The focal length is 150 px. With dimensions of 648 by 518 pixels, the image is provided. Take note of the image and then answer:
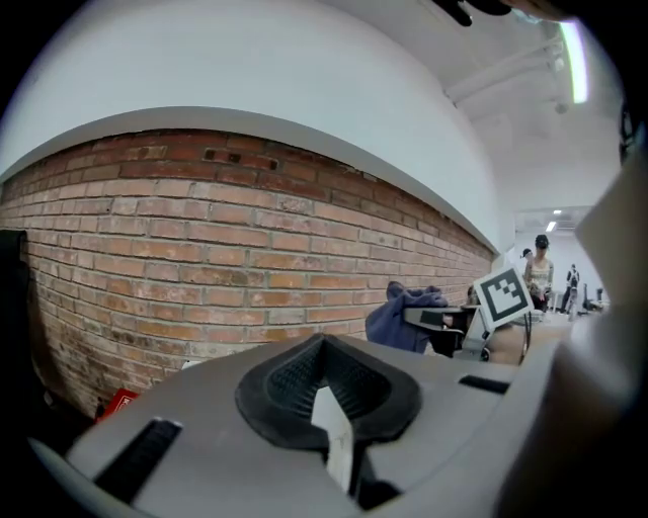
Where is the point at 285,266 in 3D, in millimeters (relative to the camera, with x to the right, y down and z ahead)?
(-118, 23, 451)

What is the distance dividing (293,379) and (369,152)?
1.713 feet

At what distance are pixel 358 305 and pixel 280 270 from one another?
0.323m

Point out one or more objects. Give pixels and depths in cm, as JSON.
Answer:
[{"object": "cloth", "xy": [389, 322], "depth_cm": 23.8}]

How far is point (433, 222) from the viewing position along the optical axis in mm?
768

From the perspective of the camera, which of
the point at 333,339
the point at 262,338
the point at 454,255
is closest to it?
the point at 333,339

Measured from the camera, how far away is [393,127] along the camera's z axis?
439 millimetres

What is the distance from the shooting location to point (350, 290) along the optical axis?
0.550 metres

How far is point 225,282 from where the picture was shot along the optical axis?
0.384 meters

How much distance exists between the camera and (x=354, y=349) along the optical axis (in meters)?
0.083

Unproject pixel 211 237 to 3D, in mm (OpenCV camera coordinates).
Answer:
(-312, -60, 364)

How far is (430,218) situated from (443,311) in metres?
0.780

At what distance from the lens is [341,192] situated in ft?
1.697

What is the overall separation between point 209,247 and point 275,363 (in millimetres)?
426

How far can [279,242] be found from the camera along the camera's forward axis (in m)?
0.443

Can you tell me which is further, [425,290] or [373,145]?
[373,145]

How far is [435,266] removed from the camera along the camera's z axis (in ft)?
2.598

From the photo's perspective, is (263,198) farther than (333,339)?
Yes
